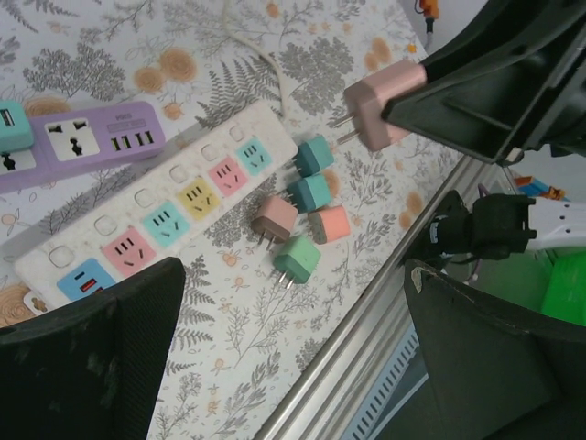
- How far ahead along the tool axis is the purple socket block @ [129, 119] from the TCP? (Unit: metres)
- 0.207 metres.
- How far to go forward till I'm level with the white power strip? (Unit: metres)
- 0.125 metres.
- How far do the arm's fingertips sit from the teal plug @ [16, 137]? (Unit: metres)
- 0.239 metres.
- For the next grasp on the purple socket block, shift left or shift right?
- Left.
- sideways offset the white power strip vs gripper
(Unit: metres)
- Left by 0.138 metres.
